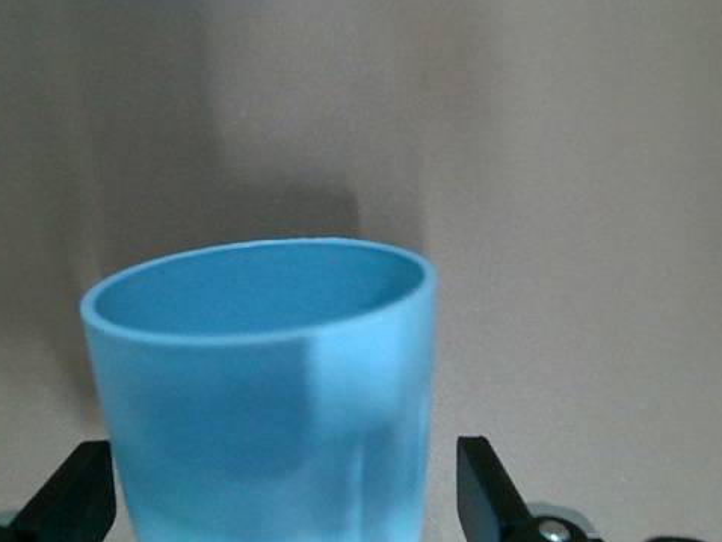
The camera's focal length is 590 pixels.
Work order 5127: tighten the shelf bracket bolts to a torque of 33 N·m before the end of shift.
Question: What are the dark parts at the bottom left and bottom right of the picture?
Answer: The gripper's fingers

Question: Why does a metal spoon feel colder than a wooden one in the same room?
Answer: Metal conducts heat away from your hand faster than wood does, so it feels colder even at the same temperature.

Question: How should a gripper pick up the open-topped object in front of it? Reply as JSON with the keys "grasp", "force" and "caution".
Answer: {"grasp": "close the fingers on opposite sides of the outer wall", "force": "gentle but firm", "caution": "keep it upright in case there is something inside"}

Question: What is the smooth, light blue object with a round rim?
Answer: A cup

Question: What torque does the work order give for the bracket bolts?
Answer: 33 N·m

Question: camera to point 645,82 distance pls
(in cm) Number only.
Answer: 19.3

